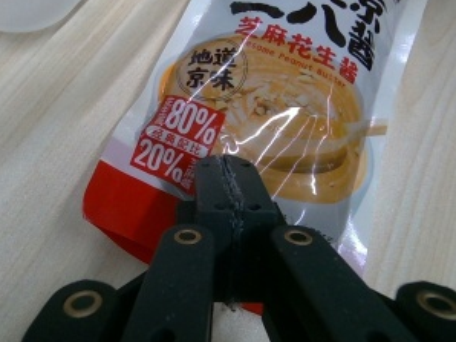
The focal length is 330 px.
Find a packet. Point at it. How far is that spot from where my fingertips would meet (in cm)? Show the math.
Where the fingertips would meet: pixel (221, 184), depth ≈ 11.4 cm
Packet: pixel (273, 86), depth ≈ 11.1 cm
Forward = object depth - fingertip depth = 11.1 - 11.4 = -0.3 cm
Right of the fingertips ≈ 1.7 cm
Down from the fingertips ≈ -3.3 cm
Distance = √(forward² + right² + down²) = √((-0.3)² + 1.7² + (-3.3)²) = 3.7 cm
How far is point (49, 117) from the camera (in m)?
0.12
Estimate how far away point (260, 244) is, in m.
0.08
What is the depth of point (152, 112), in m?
0.11
